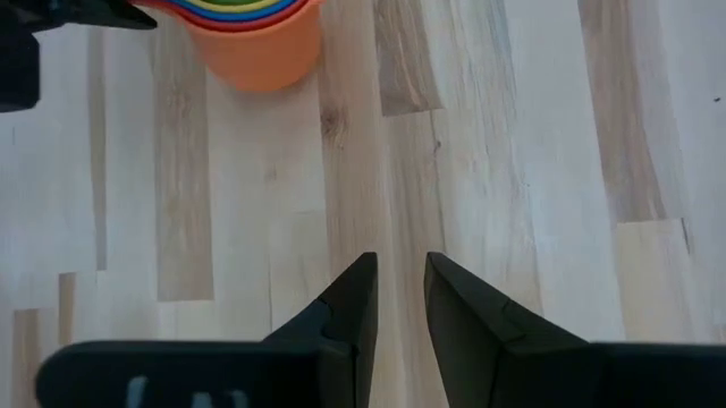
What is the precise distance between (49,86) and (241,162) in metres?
0.19

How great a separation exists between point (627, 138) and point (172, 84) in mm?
318

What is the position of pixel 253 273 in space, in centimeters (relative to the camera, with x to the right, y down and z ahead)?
(-8.1, 4.6, 25.7)

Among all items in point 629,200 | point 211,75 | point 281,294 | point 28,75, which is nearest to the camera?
point 28,75

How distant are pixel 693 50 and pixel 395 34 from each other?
180 millimetres

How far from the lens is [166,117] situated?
28.0 centimetres

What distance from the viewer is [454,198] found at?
23.6cm

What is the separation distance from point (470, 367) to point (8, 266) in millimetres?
377

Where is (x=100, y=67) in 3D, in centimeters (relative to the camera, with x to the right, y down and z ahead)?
(-21.8, -11.4, 29.5)

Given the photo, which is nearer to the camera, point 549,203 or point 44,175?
point 549,203

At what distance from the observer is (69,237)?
285 mm

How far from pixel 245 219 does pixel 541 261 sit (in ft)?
0.65

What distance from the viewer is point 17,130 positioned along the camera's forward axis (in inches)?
11.91

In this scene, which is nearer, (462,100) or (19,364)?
(462,100)

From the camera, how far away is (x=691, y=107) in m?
0.21

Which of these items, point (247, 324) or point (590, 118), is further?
point (247, 324)

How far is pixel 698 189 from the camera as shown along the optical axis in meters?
0.21

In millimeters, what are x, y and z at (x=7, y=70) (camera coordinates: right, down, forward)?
(-141, -53, 142)

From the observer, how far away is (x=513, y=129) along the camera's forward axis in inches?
9.16

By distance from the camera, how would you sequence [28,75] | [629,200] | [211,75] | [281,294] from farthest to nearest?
[211,75]
[281,294]
[629,200]
[28,75]

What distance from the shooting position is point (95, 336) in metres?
0.27

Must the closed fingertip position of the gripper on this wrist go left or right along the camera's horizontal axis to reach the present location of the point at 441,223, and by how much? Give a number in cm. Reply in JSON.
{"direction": "right", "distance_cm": 3.5}

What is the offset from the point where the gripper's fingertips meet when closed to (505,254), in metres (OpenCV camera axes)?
(0.073, 0.010, 0.118)

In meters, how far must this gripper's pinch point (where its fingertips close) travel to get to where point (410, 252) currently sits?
0.13

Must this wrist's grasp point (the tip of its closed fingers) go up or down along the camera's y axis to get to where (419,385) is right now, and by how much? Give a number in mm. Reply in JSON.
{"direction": "down", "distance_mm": 93}

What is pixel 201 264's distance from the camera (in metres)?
0.27

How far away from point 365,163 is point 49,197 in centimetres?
25.8
